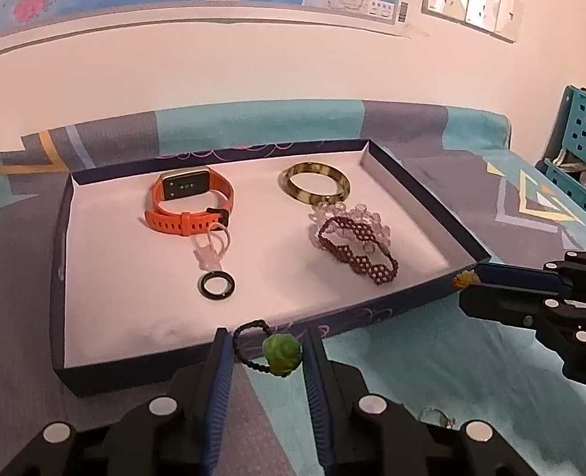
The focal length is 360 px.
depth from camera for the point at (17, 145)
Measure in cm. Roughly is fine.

27 cm.

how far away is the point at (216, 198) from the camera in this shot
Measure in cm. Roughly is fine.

30 cm.

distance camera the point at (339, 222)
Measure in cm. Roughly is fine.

28 cm.

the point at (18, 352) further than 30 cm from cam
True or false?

False.

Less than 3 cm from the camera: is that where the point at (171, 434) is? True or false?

False.

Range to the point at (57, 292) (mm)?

172 mm.

